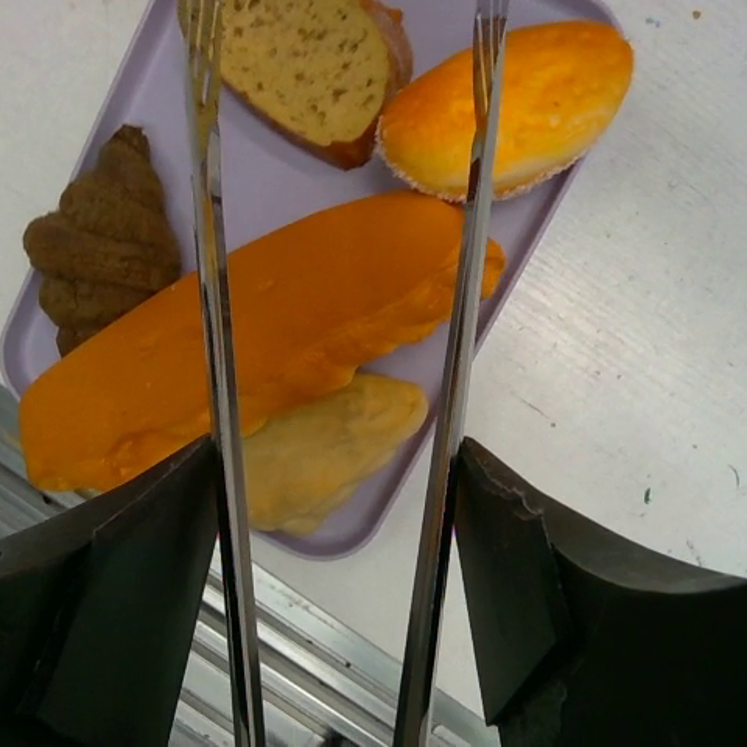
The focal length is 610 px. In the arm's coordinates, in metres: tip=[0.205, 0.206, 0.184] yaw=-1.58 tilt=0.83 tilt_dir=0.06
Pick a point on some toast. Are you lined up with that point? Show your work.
Toast: at (310, 63)
Spot straight below the gripper: (370, 403)
Error right in the picture ≈ -0.030 m
Error up in the picture ≈ 0.156 m
Picture right, in the arm's axes = (cos(yaw), sin(yaw)) = (cos(-1.58), sin(-1.58)) = (-0.009, -1.000)
Picture up, in the arm's axes = (-sin(yaw), cos(yaw)) = (1.000, -0.009)
Move = error right * picture right + error up * picture up = -0.030 * (-0.009, -1.000) + 0.156 * (1.000, -0.009) = (0.156, 0.029) m
New position = tip + move = (0.205, 0.206) + (0.156, 0.029) = (0.361, 0.235) m
Distance to move = sqrt(0.156^2 + 0.029^2) = 0.159 m
Lined up (within 0.02 m)? 0.159 >= 0.02, so no
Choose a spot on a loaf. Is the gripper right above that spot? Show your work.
Loaf: at (254, 335)
Spot straight below the gripper: (370, 403)
Error right in the picture ≈ -0.047 m
Error up in the picture ≈ 0.030 m
Picture right, in the arm's axes = (cos(yaw), sin(yaw)) = (cos(-1.58), sin(-1.58)) = (-0.009, -1.000)
Picture up, in the arm's axes = (-sin(yaw), cos(yaw)) = (1.000, -0.009)
Move = error right * picture right + error up * picture up = -0.047 * (-0.009, -1.000) + 0.030 * (1.000, -0.009) = (0.030, 0.047) m
New position = tip + move = (0.205, 0.206) + (0.030, 0.047) = (0.235, 0.253) m
Distance to move = sqrt(0.030^2 + 0.047^2) = 0.056 m
Lined up (within 0.02 m)? 0.056 >= 0.02, so no
